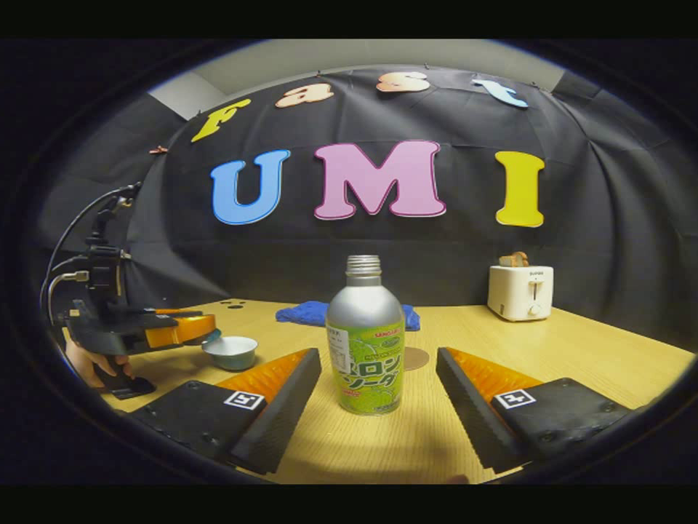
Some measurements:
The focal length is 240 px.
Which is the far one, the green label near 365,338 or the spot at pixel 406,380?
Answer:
the spot at pixel 406,380
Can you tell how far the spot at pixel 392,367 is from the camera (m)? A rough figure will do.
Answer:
0.18 m
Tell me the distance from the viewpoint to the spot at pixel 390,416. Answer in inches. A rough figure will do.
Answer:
7 in
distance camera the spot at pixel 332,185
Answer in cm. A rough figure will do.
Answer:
64 cm
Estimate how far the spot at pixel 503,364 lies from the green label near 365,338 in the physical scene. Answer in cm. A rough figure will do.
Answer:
26 cm
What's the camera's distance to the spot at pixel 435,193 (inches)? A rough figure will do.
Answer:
23 in
